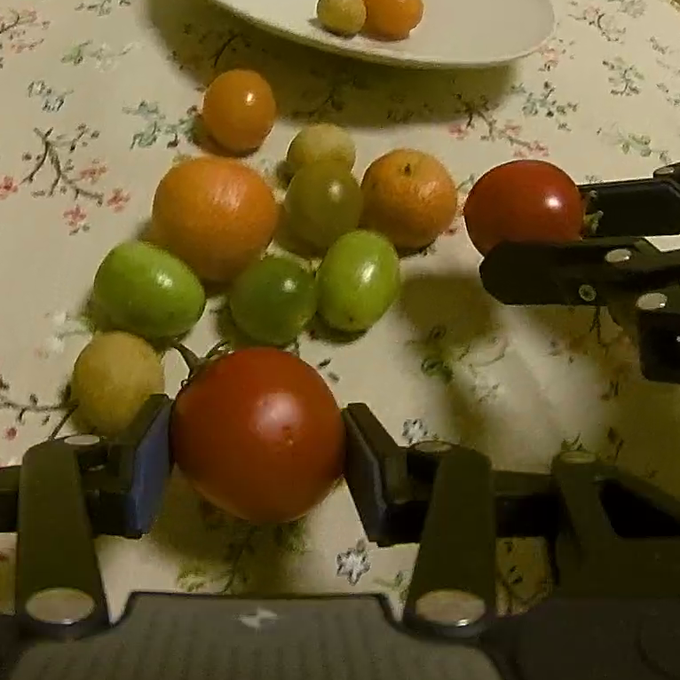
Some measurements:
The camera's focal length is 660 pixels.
Which of the two gets the larger horizontal pixel coordinate, the small orange tomato at [392, 4] or the red tomato at [255, 433]?
the small orange tomato

Reading the picture like a line of English text, which of the red tomato at [255, 433] or the small orange tomato at [392, 4] would you reach last?
the small orange tomato

To touch the red tomato at [255, 433], would the camera have to travel farther than the small orange tomato at [392, 4] is from it?
no

If your eyes travel down the frame, which of the small orange tomato at [392, 4] or the red tomato at [255, 433] is the final one they meet?
the red tomato

If the photo were flipped upside down, which of the small orange tomato at [392, 4] or the red tomato at [255, 433] would end up nearer the bottom edge?
the small orange tomato

